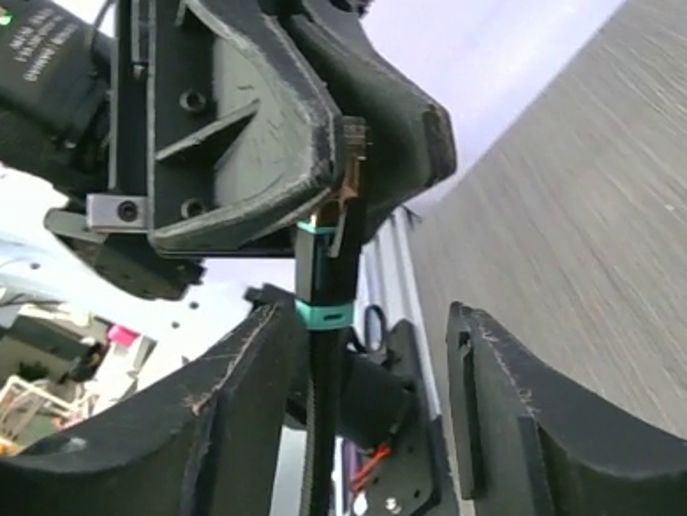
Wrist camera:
Q1. Which one is closer up, the spot at (342, 444) or the spot at (62, 242)?
A1. The spot at (62, 242).

Q2. Which one is closer up, the spot at (150, 27) or the spot at (64, 493)?
A2. The spot at (64, 493).

Q3. Which one is closer up, the spot at (182, 423) or the spot at (87, 14)?
A3. The spot at (182, 423).

